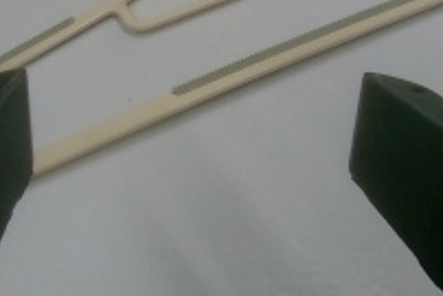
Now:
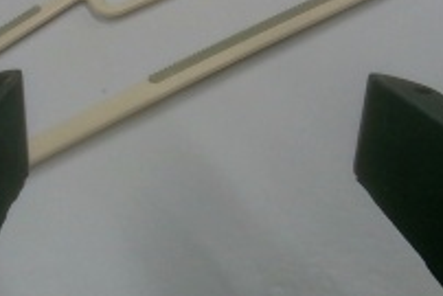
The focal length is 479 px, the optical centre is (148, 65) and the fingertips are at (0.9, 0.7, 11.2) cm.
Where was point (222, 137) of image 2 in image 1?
[238, 149]
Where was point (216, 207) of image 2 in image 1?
[227, 215]
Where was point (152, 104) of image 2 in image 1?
[173, 115]
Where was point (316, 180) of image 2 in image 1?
[326, 194]
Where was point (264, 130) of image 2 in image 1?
[279, 144]
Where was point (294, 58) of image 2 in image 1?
[313, 77]
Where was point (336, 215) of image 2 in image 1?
[342, 228]
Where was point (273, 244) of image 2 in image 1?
[280, 252]
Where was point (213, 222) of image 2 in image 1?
[224, 229]
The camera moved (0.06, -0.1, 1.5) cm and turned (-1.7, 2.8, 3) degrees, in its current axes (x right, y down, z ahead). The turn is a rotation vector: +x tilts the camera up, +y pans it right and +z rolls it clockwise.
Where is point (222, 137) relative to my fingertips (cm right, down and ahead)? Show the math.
Same point in image 1: (238, 149)
Lens distortion: small
With the camera's turn undone = (238, 149) rotated by (1.7, -2.8, -3) degrees = (217, 130)
Shift in y = 130 - 137 = -7 px, too small to triangulate
Depth ~ 19.7 cm
Right of the camera = (x - centre x) * depth / focal length = (222 - 148) * 19.7 / 479 = 3.0 cm
Down from the camera = (y - centre y) * depth / focal length = (137 - 65) * 19.7 / 479 = 3.0 cm
From the fingertips = (right, down, depth) - fingertips = (3.0, 3.0, 19.7) - (0.9, 0.7, 11.2) = (2.1, 2.3, 8.5) cm
If I closed now, would that point be between the fingertips? no
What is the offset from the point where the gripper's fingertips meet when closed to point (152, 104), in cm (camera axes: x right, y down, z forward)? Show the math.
Same point in image 1: (173, 115)
Lens distortion: small
With the camera's turn undone = (173, 115) rotated by (1.7, -2.8, -3) degrees = (152, 100)
Shift in y = 100 - 104 = -4 px, too small to triangulate
Depth ~ 20.9 cm
Right of the camera = (x - centre x) * depth / focal length = (152 - 148) * 20.9 / 479 = 0.2 cm
Down from the camera = (y - centre y) * depth / focal length = (104 - 65) * 20.9 / 479 = 1.7 cm
From the fingertips = (right, down, depth) - fingertips = (0.2, 1.7, 20.9) - (0.9, 0.7, 11.2) = (-0.7, 1.0, 9.7) cm
If I closed now, would that point be between the fingertips? no
